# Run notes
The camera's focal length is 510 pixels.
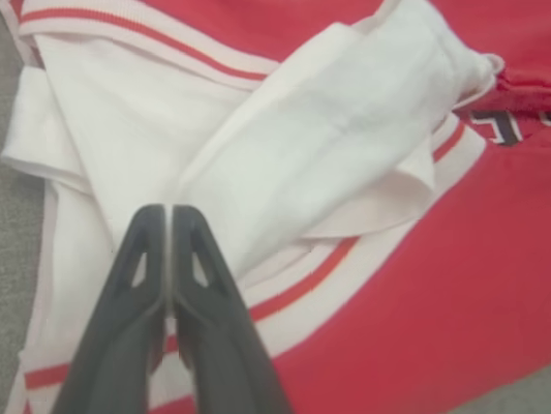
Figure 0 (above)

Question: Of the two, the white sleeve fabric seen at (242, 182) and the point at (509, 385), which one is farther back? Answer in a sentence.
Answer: The point at (509, 385) lies farther out.

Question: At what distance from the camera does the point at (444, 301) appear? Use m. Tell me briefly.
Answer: Maybe 0.157m.

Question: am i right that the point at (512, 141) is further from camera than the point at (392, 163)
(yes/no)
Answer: yes

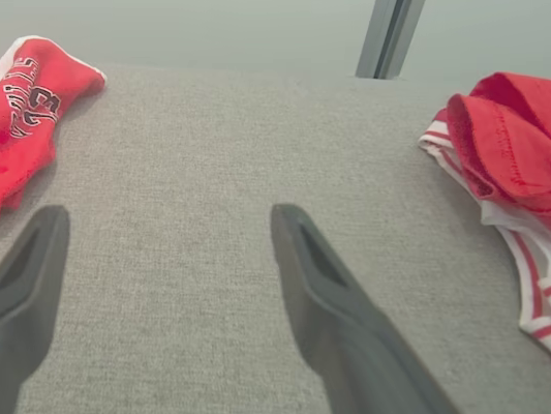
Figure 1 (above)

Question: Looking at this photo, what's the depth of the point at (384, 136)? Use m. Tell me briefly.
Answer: 0.363m from the camera.

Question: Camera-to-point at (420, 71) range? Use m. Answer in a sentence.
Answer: The camera is 0.822m from the point at (420, 71).

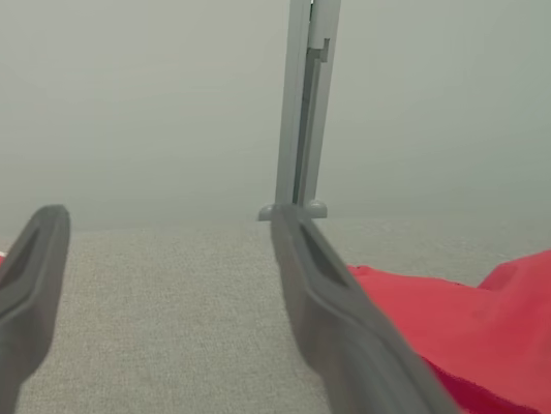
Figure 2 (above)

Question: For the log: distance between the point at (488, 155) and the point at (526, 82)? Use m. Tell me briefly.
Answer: About 0.126m.

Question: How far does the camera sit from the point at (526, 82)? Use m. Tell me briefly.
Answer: About 0.863m.

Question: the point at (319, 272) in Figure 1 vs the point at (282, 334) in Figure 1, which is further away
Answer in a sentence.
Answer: I think the point at (282, 334) in Figure 1.

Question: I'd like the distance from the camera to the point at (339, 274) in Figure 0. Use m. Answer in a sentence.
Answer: The depth is 0.143m.

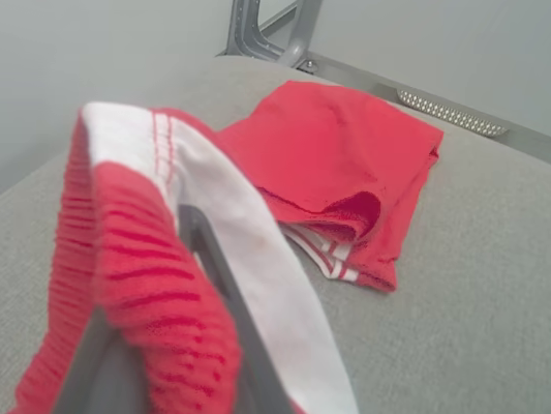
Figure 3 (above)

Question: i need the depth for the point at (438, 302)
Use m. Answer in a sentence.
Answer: That's 0.360m.

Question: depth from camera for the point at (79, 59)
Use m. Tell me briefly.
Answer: 0.744m.

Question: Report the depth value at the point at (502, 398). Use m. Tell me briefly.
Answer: Roughly 0.320m.

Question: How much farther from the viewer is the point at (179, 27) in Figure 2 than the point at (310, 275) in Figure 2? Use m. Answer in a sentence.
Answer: The point at (179, 27) in Figure 2 sits 0.604m further back.

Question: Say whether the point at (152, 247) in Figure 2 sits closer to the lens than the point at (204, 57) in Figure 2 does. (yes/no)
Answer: yes

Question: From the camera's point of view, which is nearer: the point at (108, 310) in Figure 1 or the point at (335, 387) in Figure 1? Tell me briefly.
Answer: Going with the point at (335, 387) in Figure 1.

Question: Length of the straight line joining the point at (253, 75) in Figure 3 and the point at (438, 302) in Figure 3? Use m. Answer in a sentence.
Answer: The distance is about 0.312m.

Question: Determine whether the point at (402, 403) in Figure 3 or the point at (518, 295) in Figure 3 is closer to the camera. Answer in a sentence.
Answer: The point at (402, 403) in Figure 3 is nearer.

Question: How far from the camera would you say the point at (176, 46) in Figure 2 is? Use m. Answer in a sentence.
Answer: I'd estimate 0.701m.

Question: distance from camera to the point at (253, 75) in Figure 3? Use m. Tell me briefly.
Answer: Roughly 0.556m from the viewpoint.

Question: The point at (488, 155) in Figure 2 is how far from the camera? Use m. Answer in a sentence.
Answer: That's 0.906m.

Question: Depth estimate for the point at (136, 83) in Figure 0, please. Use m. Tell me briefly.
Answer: Roughly 0.141m from the viewpoint.

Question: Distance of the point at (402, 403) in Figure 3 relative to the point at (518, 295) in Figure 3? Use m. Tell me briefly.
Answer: Roughly 0.132m.

